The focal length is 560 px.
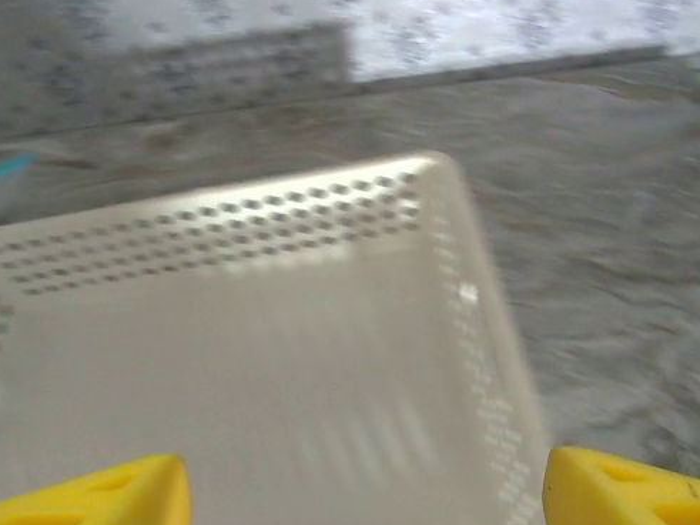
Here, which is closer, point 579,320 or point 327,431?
point 327,431

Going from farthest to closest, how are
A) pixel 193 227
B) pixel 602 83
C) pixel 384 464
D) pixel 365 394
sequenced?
pixel 602 83, pixel 193 227, pixel 365 394, pixel 384 464

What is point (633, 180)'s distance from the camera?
0.42 m

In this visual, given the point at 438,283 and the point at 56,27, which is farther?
the point at 56,27

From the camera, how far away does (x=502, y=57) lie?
0.54 metres

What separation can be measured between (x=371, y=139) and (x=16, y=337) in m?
0.32

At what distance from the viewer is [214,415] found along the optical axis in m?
0.35

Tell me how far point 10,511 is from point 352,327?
30.7 cm

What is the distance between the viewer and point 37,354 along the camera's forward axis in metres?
0.40

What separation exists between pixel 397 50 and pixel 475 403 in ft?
1.15

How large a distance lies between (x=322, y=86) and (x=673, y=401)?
1.358 ft

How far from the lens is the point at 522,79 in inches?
20.45

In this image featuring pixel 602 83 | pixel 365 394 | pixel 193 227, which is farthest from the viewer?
pixel 602 83

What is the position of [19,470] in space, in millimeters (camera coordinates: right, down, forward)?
(-205, 129, 345)

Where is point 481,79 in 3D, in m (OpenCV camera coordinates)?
(0.128, -0.178, 0.540)

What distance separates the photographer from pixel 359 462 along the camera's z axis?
1.046ft

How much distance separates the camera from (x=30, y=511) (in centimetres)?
7.2

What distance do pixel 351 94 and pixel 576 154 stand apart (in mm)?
232

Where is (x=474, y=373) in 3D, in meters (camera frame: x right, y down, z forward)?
(0.077, 0.069, 0.344)

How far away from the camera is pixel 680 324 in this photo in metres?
0.35

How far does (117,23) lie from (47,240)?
0.813 ft

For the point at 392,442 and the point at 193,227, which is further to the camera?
the point at 193,227

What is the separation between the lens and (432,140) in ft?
1.58
